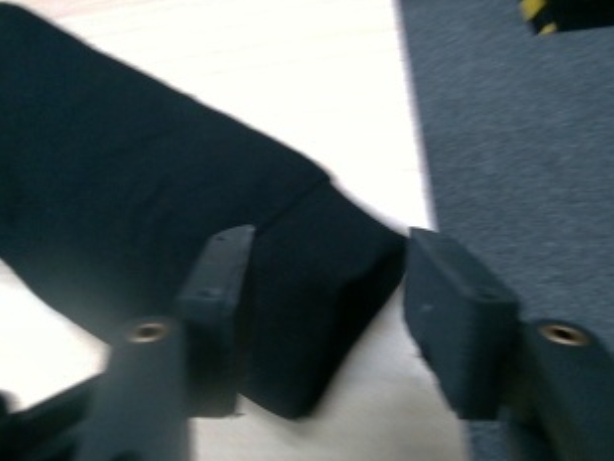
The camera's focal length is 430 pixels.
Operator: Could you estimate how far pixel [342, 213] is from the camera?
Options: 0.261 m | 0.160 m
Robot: 0.160 m
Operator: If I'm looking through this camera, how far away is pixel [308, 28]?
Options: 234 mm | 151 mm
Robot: 234 mm
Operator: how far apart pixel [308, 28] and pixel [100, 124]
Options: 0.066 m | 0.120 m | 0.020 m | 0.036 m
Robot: 0.120 m
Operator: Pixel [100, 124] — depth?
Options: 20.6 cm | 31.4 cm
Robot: 20.6 cm
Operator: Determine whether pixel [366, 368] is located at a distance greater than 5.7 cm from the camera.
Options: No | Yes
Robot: Yes
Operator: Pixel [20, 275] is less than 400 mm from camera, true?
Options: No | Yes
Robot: Yes
